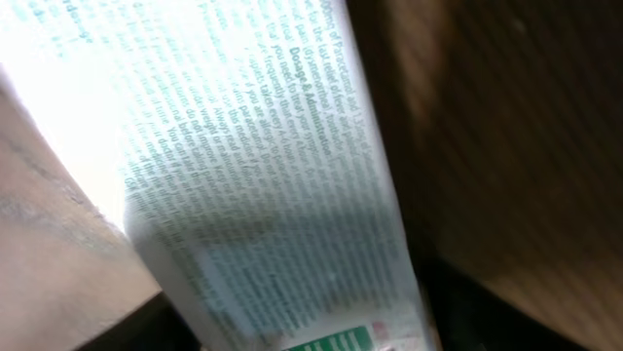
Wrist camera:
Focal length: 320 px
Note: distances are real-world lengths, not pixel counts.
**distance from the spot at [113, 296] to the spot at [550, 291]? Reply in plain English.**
The straight-line distance between the spot at [113, 296] and the spot at [550, 291] is 14.2 cm.

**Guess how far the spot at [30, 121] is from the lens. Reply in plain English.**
Seen from the camera, the spot at [30, 121] lies at a depth of 7.7 cm.

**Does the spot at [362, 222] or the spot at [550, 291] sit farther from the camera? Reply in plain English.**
Comparing how far the spot at [362, 222] and the spot at [550, 291] are from the camera, the farther is the spot at [550, 291].

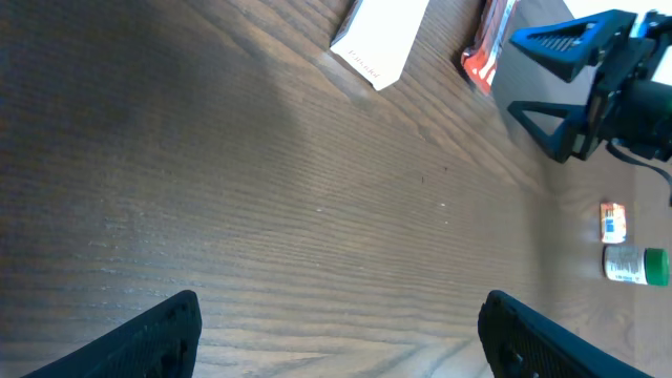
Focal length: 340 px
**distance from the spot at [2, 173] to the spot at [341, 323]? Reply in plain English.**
The straight-line distance between the spot at [2, 173] and the spot at [341, 323] is 20.3 cm.

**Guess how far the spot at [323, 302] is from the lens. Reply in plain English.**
Seen from the camera, the spot at [323, 302] lies at a depth of 23.5 cm.

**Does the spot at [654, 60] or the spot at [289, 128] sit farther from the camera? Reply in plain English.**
Comparing how far the spot at [654, 60] and the spot at [289, 128] are from the camera, the farther is the spot at [654, 60].

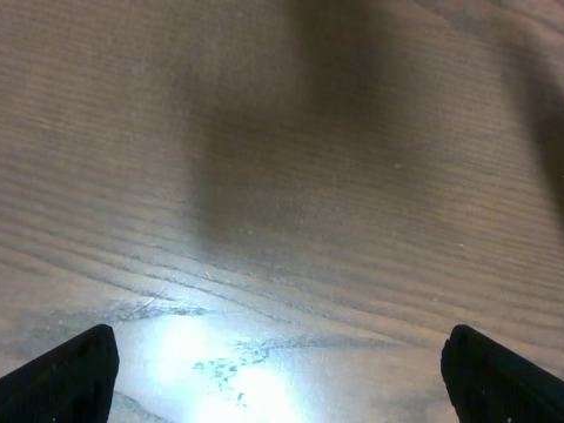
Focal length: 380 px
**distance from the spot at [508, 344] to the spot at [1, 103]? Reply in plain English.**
The straight-line distance between the spot at [508, 344] and the spot at [1, 103] is 31.1 cm.

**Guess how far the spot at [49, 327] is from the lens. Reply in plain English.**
Seen from the camera, the spot at [49, 327] lies at a depth of 20.1 cm.

